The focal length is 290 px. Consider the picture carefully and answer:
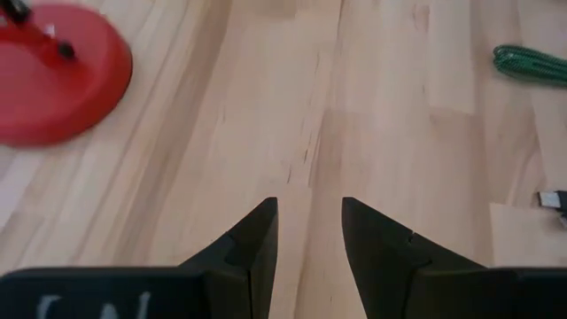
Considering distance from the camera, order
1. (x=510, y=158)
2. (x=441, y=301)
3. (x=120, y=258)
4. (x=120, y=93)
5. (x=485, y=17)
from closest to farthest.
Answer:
(x=441, y=301) → (x=120, y=258) → (x=510, y=158) → (x=120, y=93) → (x=485, y=17)

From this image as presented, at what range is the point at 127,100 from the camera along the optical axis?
0.862ft

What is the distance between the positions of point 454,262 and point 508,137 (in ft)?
0.811

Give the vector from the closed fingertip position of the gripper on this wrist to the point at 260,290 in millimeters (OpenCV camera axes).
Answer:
(-16, 13, -38)

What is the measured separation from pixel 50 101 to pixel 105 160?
0.063 metres

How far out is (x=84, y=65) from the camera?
0.245m

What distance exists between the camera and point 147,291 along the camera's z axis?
0.036 meters

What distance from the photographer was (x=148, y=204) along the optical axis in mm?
227

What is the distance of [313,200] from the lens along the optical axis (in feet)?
0.745

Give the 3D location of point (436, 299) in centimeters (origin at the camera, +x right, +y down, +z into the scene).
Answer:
(2.7, 2.5, 5.1)

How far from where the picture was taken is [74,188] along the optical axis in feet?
0.762

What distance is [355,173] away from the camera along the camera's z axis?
23.5cm

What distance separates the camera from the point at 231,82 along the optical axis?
269 mm

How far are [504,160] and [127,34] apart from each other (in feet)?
1.228

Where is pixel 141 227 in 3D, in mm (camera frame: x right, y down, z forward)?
(-112, 50, 221)

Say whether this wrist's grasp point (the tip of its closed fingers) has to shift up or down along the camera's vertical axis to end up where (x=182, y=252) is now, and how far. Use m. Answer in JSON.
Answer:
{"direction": "down", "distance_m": 0.049}

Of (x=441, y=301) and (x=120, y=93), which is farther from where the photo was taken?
(x=120, y=93)

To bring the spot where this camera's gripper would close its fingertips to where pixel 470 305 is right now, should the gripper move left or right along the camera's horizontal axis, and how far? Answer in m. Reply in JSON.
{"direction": "right", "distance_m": 0.018}

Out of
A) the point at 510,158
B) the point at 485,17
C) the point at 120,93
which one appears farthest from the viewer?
the point at 485,17

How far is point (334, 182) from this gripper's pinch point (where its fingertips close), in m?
0.126

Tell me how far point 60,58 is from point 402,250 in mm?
293

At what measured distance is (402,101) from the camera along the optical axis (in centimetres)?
26.0

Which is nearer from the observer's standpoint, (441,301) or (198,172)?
(441,301)

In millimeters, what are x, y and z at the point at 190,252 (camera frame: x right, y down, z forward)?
(-71, 68, 213)

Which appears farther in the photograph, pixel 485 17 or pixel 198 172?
pixel 485 17

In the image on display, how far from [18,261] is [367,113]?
11.79 inches

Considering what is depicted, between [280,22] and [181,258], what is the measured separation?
0.243 metres
